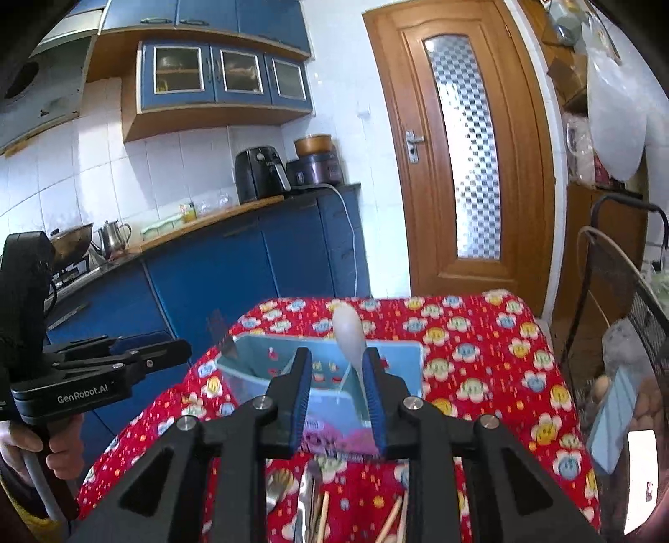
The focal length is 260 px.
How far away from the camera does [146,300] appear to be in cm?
59.5

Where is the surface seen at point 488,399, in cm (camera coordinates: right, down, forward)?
(17.4, 12.5, 23.5)

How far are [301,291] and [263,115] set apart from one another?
41.20 inches

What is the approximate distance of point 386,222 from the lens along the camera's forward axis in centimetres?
147.8

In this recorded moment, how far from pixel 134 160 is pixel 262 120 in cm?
80.1

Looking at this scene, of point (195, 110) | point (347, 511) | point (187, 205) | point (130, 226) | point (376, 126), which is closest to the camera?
point (347, 511)

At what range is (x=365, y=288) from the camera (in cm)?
168.7

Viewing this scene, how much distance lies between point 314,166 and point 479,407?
1.35m

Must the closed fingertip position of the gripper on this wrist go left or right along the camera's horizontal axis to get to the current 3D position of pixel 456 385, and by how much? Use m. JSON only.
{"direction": "right", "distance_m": 0.145}

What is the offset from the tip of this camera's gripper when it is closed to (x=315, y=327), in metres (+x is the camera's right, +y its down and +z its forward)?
(-0.036, 0.030, 0.327)

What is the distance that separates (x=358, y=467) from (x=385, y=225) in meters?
1.43

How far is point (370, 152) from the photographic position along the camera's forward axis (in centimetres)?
132.0

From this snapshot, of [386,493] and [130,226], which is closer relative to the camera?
[386,493]

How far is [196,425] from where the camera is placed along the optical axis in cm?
6.2

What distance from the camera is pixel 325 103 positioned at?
1291 millimetres

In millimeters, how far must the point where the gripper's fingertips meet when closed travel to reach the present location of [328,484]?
159

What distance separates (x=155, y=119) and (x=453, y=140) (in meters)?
1.40

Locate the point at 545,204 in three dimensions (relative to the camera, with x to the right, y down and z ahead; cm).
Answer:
(104.7, -42.8, 90.9)

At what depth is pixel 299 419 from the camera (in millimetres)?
77

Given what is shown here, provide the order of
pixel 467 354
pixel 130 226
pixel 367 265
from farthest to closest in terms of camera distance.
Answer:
1. pixel 367 265
2. pixel 130 226
3. pixel 467 354

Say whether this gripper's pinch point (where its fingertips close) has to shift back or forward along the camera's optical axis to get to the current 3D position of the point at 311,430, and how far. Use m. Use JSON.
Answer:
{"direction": "forward", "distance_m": 0.076}

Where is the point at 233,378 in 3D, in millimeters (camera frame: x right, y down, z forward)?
(-93, 81, 213)

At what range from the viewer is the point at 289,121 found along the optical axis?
1465 millimetres

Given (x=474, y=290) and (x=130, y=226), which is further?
(x=474, y=290)

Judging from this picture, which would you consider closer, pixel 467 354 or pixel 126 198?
pixel 467 354

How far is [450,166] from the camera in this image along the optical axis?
43.85 inches

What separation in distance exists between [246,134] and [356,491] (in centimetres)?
170.4
